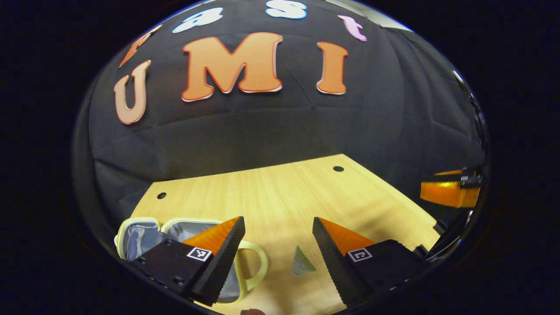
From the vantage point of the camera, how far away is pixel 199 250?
0.210ft

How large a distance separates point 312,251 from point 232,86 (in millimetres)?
617

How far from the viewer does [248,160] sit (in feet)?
1.97

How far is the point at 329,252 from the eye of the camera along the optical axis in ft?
0.27

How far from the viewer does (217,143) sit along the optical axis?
542 mm

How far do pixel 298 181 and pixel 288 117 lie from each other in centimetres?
29.5

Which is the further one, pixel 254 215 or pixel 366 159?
pixel 366 159

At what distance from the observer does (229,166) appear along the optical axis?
1.989ft

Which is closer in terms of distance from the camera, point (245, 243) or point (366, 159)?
point (245, 243)

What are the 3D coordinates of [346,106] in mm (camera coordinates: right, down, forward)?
(306, -279, 547)

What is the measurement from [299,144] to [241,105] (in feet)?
1.01

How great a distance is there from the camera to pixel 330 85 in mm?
483

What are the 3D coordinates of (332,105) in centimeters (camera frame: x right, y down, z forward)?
(22.9, -27.0, 53.3)

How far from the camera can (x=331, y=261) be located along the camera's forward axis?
7.2 cm

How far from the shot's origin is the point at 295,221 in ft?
1.23

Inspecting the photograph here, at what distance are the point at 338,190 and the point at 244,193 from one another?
0.35 m

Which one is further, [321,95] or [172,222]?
[321,95]
